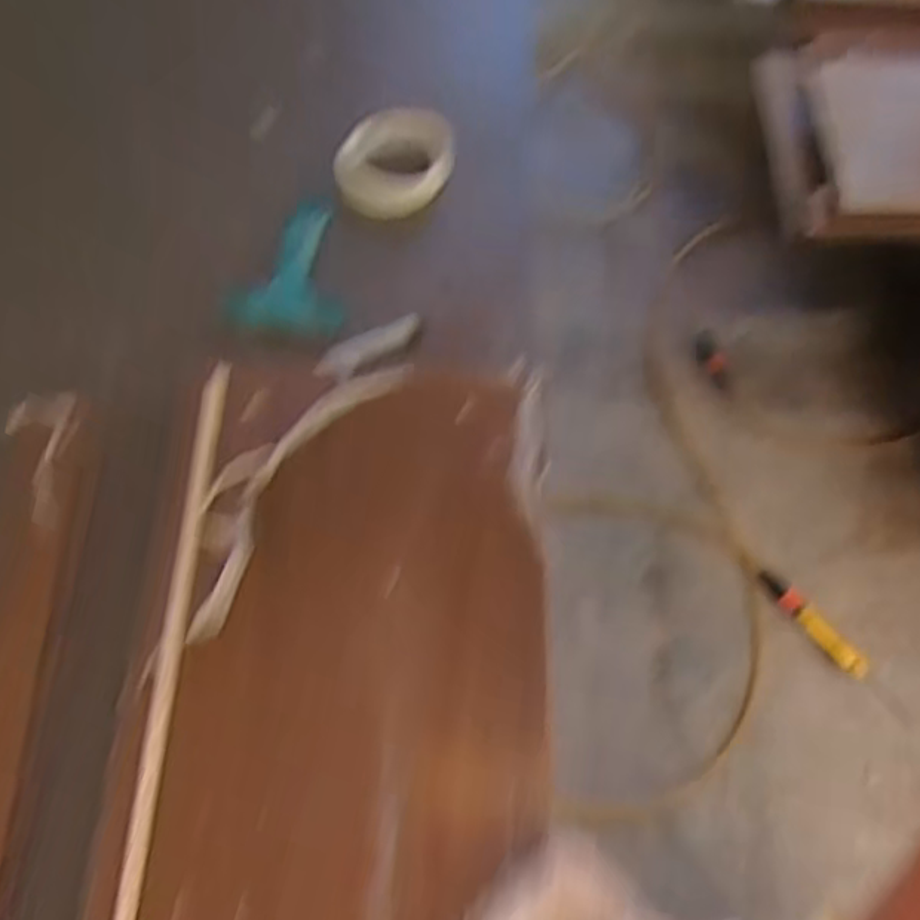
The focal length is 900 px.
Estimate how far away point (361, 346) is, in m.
0.70
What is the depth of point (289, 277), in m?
0.71
